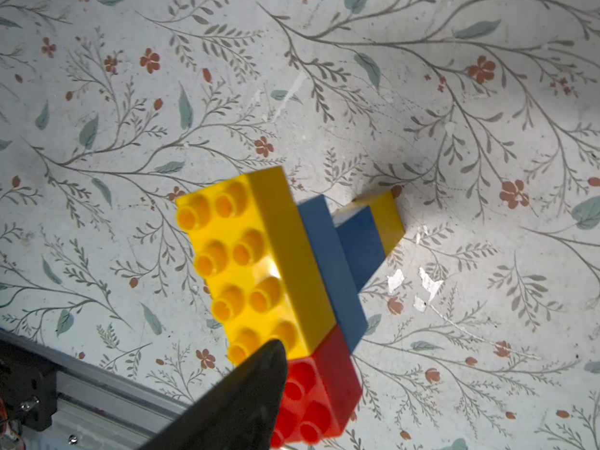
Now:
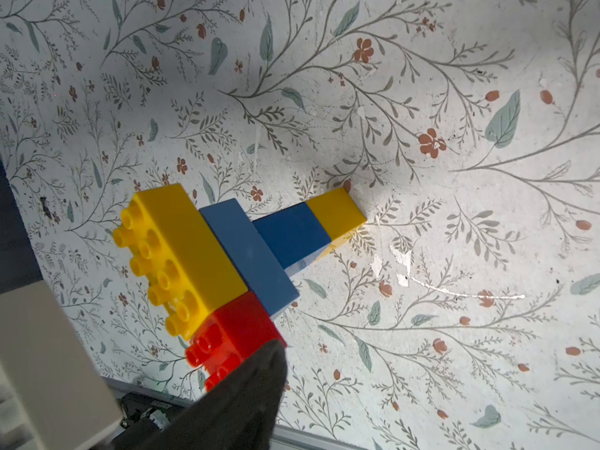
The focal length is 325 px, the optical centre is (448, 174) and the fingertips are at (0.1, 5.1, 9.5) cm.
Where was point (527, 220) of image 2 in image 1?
[575, 298]
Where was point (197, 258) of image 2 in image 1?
[299, 279]
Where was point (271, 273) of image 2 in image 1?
[351, 301]
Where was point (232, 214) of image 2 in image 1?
[324, 218]
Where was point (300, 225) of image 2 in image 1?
[364, 236]
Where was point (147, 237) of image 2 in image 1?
[245, 237]
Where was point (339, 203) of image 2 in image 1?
[388, 210]
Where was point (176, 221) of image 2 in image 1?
[280, 222]
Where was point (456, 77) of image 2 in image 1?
[568, 148]
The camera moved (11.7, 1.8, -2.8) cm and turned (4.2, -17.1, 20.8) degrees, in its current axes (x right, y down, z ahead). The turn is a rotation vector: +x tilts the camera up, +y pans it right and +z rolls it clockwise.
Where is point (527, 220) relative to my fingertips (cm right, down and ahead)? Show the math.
In image 1: (575, 298)
Lens distortion: small
Corrected for the turn = (575, 298) rotated by (-4.2, 17.1, -20.8) degrees = (764, 269)
Shift in x = 764 - 527 = 237 px
Pixels from centre = 764 - 448 = 316 px
Depth = (focal length * move right - pixels from centre * move ahead) / shift = (325 * 11.7 - 316 * (-2.8)) / 237 = (3802.5 - (-884.8)) / 237 = 4687.3 / 237 = 19.8 cm
Right of the camera ~ 4.8 cm
Down from the camera ~ 2.6 cm
From the fingertips = (right, down, depth) - fingertips = (4.8, 2.6, 19.8) - (0.1, 5.1, 9.5) = (4.7, -2.5, 10.3) cm
Between the fingers? no
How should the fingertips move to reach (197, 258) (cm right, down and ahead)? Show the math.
In image 1: (299, 279)
Lens distortion: small
Corrected for the turn = (299, 279) rotated by (-4.2, 17.1, -20.8) degrees = (448, 325)
Shift in x = 448 - 197 = 251 px
Pixels from centre = 448 - 448 = 0 px
Depth = (focal length * move right - pixels from centre * move ahead) / shift = (325 * 11.7 - 0 * (-2.8)) / 251 = (3802.5 - 0) / 251 = 3802.5 / 251 = 15.1 cm
Right of the camera ~ -11.7 cm
Down from the camera ~ 3.7 cm
From the fingertips = (right, down, depth) - fingertips = (-11.7, 3.7, 15.1) - (0.1, 5.1, 9.5) = (-11.8, -1.4, 5.6) cm
Between the fingers? no
